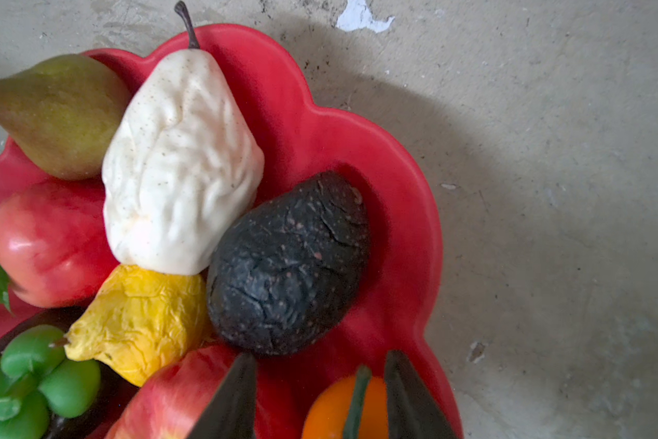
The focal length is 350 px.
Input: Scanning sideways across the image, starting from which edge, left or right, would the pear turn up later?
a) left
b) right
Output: b)
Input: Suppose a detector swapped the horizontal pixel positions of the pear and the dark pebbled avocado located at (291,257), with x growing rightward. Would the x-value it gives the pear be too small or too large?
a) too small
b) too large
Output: b)
